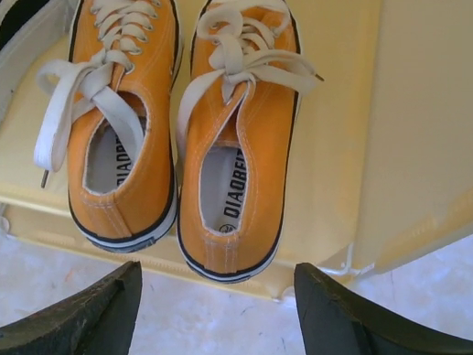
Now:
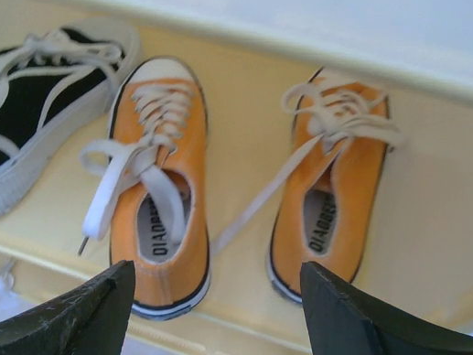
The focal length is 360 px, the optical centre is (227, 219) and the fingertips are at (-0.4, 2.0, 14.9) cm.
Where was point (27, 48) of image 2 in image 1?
out of view
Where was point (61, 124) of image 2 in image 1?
[18, 51]
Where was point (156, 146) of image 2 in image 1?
[110, 65]
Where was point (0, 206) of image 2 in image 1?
out of view
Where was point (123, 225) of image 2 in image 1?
[75, 155]
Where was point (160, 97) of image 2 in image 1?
[121, 7]
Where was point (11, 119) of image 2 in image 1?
out of view
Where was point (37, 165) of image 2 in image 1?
[0, 100]
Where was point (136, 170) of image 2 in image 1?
[88, 93]
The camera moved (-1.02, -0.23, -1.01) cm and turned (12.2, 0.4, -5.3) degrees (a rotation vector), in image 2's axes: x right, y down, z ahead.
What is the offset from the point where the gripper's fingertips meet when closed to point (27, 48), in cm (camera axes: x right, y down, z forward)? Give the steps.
Same point in image 1: out of view, so can't triangulate
Estimated depth ~ 26.9 cm
Right of the camera ~ -15.2 cm
Down from the camera ~ -13.0 cm
From the fingertips = (right, down, depth) - fingertips = (-15.2, -13.0, 26.9) - (-0.4, 2.0, 14.9) = (-14.8, -15.0, 12.0) cm
Between the fingers? no
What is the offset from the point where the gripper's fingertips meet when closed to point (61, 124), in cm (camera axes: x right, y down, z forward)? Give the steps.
Same point in image 1: (18, 51)
Lens distortion: small
Corrected for the turn = (18, 51) rotated by (-12.2, -0.4, 5.3) degrees = (42, 120)
Parallax in x = 42 - 61 = -19 px
Pixels from centre = 42 - 227 = -185 px
Depth = (focal length * move right - pixels from centre * move ahead) / parallax = (360 * (-1.02) - (-185) * (-1.01)) / (-19) = (-367.2 - 186.85) / (-19) = -554.05 / (-19) = 29.2 cm
Right of the camera = (x - centre x) * depth / focal length = (61 - 227) * 29.2 / 360 = -13.5 cm
Down from the camera = (y - centre y) * depth / focal length = (124 - 219) * 29.2 / 360 = -7.7 cm
From the fingertips = (right, down, depth) - fingertips = (-13.5, -7.7, 29.2) - (-0.4, 2.0, 14.9) = (-13.1, -9.7, 14.3) cm
Between the fingers? no
